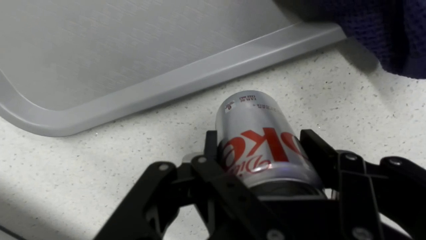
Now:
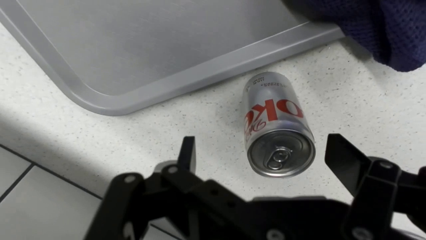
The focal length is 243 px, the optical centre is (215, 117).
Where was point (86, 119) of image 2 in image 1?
[21, 142]
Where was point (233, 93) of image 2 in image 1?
[210, 110]
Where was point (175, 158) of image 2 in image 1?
hidden
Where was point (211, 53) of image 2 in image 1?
[183, 58]
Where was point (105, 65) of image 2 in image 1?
[47, 70]
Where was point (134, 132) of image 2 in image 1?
[84, 160]
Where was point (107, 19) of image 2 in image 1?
[50, 10]
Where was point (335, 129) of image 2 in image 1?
hidden
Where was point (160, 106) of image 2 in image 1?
[118, 126]
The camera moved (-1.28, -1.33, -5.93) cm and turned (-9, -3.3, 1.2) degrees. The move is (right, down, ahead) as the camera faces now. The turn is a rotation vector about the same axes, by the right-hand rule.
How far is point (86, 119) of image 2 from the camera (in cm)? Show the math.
In image 1: (21, 142)
Lens distortion: small
Without the rotation = (21, 142) rotated by (9, 3.3, -1.2) degrees = (44, 107)
Parallax in x = 44 − 86 = -42 px
Pixels from centre = 44 − 215 = -171 px
Depth = (focal length × move right − pixels from centre × move ahead) ÷ parallax = (243 × (-1.28) − (-171) × (-5.93)) ÷ (-42) = (-311.04 − 1014.03) ÷ (-42) = -1325.07 ÷ (-42) = 31.5 cm
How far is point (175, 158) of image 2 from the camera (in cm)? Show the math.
In image 1: hidden, so can't triangulate
Depth ≈ 35.4 cm
